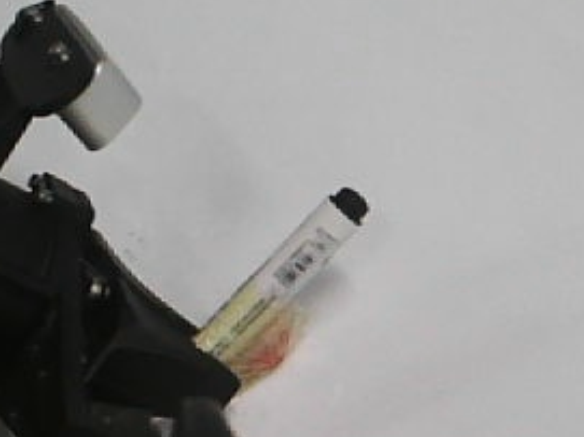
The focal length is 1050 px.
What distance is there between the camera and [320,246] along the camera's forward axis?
15.80 inches

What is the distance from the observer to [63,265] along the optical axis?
341 millimetres

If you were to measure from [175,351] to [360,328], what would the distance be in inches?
2.90

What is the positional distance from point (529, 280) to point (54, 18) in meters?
0.193

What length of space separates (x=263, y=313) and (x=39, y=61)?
134 millimetres

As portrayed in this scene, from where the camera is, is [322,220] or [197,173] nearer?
[322,220]

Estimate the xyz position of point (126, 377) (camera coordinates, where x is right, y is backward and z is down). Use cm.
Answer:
(-5.8, -36.6, 5.6)

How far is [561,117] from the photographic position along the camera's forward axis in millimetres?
420

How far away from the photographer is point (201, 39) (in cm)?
48.9

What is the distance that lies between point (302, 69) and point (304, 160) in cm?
4.6

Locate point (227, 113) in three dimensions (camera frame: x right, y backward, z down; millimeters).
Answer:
(-29, -467, -47)

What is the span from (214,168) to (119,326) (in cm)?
11.7

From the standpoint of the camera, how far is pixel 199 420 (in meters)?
0.107

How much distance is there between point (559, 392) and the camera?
1.224 ft

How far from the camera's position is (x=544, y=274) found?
394mm

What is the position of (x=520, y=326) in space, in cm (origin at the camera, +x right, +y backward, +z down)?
(8.0, -38.7, 3.8)

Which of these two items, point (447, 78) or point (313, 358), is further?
point (447, 78)

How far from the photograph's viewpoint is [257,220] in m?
0.438

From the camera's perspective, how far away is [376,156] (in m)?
0.436

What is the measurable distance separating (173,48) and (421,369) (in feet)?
0.646
